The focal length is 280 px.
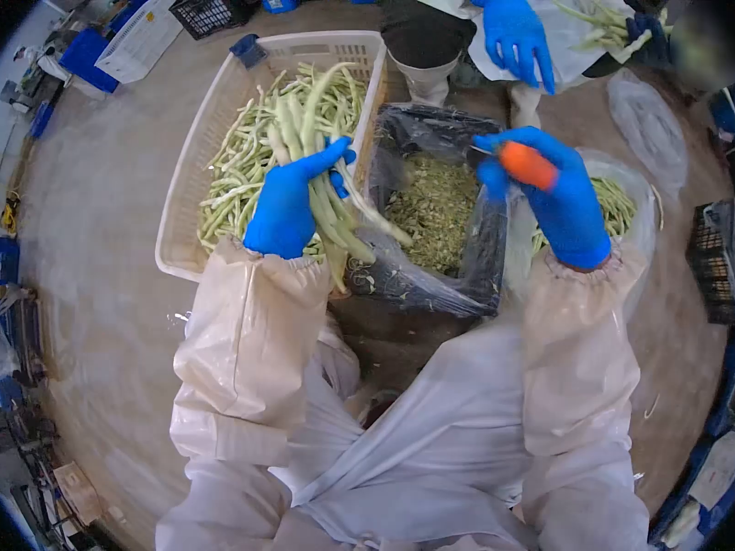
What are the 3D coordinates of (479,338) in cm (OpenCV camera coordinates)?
(17.1, 9.6, 39.7)

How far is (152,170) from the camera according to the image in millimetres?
1090

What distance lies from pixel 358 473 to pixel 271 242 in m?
0.32

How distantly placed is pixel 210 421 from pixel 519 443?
0.36 m

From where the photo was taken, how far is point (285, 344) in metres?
0.25

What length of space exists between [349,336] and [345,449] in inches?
16.03

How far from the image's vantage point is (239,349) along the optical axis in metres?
0.22

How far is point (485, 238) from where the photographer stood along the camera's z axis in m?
0.55

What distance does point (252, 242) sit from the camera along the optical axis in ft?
0.76

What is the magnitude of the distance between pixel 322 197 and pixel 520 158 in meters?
0.19

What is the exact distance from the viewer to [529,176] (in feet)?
0.57

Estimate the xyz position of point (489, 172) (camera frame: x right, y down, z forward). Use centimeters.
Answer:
(9.5, -8.0, 19.5)

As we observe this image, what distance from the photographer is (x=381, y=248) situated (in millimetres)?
511

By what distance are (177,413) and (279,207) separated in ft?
0.74

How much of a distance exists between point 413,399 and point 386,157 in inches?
18.30

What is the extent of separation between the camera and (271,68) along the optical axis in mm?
555

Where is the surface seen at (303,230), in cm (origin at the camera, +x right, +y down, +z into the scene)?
(-6.0, -4.3, 25.9)

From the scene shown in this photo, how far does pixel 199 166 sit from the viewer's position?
1.688 feet
